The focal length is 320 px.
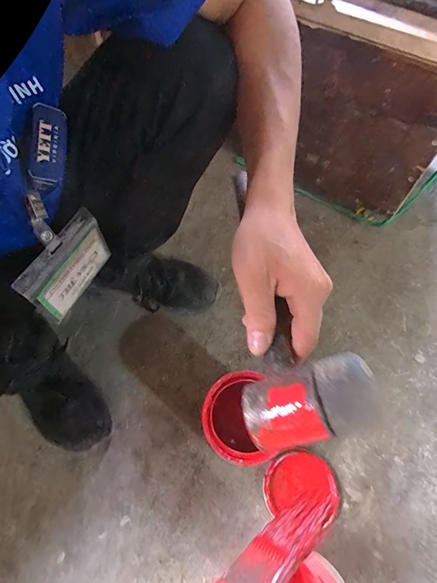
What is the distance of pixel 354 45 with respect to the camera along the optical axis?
0.469 meters

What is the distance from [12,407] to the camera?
1.709 ft

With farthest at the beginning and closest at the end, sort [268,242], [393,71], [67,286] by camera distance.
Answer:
[393,71], [67,286], [268,242]

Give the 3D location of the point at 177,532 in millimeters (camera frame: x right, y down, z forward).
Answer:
(-56, 326, 433)

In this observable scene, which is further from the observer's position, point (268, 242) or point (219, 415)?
point (219, 415)

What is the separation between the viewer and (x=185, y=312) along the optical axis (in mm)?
573

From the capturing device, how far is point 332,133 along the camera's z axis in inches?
23.10

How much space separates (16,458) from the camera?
47.4 cm

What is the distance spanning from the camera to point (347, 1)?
463 mm

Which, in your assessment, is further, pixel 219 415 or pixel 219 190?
pixel 219 190

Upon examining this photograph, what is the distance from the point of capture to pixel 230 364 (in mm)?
544

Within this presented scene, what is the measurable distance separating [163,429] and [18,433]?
22.7 centimetres

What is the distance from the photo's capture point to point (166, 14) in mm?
232

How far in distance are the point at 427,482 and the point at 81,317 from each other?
0.602 m

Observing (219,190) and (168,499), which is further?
(219,190)

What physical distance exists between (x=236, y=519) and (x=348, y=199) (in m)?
0.590

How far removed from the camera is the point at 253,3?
25.8 cm

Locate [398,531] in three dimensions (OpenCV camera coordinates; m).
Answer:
(0.242, 0.323, 0.430)

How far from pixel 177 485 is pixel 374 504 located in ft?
0.905

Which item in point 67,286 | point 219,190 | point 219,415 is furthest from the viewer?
point 219,190

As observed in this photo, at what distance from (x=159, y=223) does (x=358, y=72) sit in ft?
1.273

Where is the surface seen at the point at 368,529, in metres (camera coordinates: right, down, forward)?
(0.203, 0.321, 0.431)

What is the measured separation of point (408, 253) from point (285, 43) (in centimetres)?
50.9
